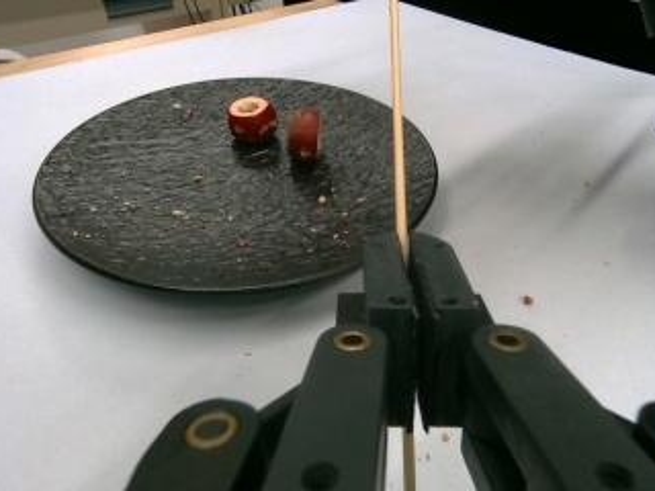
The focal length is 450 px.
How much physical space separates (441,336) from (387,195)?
169 millimetres

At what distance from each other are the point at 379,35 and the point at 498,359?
0.481 metres

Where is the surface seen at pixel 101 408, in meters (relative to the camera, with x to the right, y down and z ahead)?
(-0.080, 0.058, 0.163)

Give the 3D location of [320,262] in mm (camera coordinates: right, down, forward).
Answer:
(-3, 8, 193)

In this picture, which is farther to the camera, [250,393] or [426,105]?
[426,105]

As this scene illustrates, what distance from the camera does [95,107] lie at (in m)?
0.334

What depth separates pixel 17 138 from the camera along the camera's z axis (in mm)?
300

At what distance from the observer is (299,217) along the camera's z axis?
229mm

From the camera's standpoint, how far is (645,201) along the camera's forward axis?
10.25 inches

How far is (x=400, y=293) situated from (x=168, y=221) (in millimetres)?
169

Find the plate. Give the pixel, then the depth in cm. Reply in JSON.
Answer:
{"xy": [129, 205], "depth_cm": 22.8}

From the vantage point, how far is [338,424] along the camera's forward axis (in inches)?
2.09

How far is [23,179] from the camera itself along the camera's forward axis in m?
0.268

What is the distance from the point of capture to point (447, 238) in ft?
0.769

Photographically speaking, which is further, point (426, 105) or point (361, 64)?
point (361, 64)

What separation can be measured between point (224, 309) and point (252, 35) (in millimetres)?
357

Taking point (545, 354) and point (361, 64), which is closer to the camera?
point (545, 354)

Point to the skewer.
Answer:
[398,152]

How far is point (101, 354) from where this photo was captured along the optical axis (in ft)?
0.591
